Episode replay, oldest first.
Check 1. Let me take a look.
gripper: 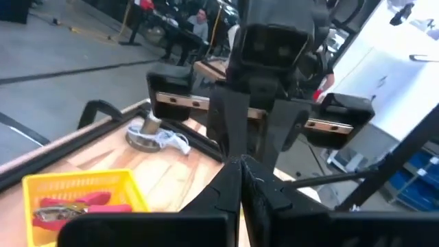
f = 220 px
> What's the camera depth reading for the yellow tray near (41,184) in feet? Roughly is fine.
It's about 1 ft away.
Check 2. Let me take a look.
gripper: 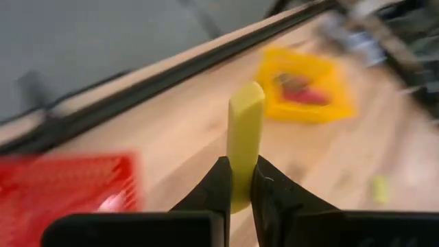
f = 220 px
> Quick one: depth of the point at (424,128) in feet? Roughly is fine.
The depth is 2 ft.
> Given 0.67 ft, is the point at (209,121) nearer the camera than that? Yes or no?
No.
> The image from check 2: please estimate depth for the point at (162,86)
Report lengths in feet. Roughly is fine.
Depth: 1 ft.
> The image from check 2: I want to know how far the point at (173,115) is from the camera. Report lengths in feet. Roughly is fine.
It's roughly 1 ft from the lens.
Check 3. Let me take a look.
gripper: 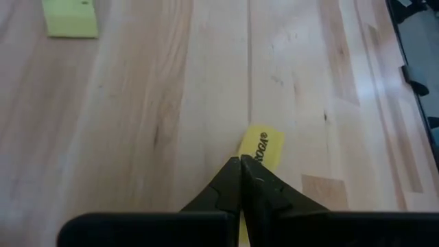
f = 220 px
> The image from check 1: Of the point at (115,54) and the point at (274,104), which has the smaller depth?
The point at (274,104) is in front.
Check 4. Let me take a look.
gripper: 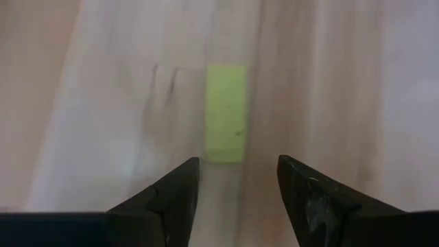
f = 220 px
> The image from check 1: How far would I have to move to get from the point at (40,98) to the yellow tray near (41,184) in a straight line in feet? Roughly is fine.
I get 7 ft.
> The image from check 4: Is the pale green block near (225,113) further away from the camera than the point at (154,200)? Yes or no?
Yes.
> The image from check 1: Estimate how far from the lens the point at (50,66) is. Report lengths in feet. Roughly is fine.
Looks like 8 ft.
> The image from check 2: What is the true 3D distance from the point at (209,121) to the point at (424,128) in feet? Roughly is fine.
approx 2 ft
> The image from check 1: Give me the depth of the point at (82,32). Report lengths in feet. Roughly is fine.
12 ft or so.
